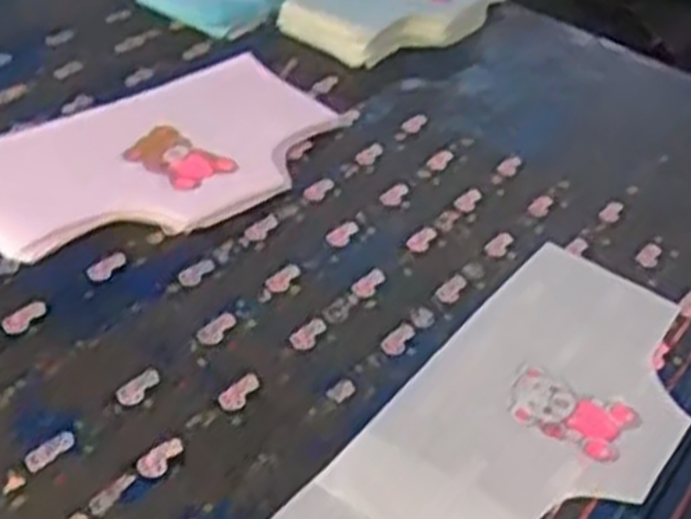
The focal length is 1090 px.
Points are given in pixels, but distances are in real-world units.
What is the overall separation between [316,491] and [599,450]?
196 millimetres

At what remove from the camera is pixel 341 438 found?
687 millimetres

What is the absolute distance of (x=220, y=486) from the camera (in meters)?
0.64

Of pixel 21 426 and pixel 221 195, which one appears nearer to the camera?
pixel 21 426

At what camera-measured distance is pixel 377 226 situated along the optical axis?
0.88m

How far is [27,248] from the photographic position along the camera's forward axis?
80.1 centimetres

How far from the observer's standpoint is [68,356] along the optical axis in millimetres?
720

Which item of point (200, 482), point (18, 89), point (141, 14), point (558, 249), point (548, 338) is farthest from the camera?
point (141, 14)

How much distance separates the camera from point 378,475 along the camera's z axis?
0.66 meters

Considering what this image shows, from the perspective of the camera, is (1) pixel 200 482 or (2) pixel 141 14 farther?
(2) pixel 141 14

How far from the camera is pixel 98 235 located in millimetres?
831

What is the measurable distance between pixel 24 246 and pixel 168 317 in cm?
12.7

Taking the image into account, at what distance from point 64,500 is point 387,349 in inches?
9.71

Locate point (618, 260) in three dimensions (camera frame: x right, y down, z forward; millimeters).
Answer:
(225, 1, 885)

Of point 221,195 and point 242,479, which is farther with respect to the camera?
point 221,195

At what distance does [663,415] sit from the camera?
2.411 feet

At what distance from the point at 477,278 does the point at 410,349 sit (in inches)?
4.55

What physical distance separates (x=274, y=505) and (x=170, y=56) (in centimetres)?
58.5

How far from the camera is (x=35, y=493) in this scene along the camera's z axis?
2.049 ft

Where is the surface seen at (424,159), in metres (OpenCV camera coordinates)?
(0.072, -0.091, 0.982)

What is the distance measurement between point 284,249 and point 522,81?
37.6 cm

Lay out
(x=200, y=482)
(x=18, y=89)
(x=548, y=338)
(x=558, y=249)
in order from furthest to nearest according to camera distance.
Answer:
(x=18, y=89), (x=558, y=249), (x=548, y=338), (x=200, y=482)

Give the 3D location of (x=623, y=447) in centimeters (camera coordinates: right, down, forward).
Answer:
(18.4, 12.4, 71.0)
